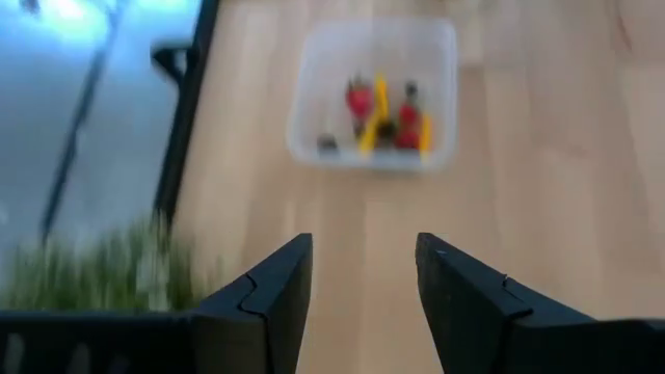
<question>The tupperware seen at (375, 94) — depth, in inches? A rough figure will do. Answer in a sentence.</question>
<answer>From the lens, the tupperware seen at (375, 94) is about 16 inches away.</answer>
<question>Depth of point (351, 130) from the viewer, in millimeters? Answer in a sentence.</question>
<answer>Measured from the camera, point (351, 130) is 415 millimeters away.</answer>
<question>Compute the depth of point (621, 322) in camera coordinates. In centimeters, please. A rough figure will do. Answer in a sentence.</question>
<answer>Point (621, 322) lies at roughly 4 centimeters from the camera.</answer>
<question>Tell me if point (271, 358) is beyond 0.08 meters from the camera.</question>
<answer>Nope.</answer>
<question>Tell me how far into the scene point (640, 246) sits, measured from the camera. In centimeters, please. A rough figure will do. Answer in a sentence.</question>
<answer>The camera is separated from point (640, 246) by 32 centimeters.</answer>
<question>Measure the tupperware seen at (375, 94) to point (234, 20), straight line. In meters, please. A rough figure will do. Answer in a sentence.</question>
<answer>The estimated distance from point (234, 20) to the tupperware seen at (375, 94) is 0.27 meters.</answer>
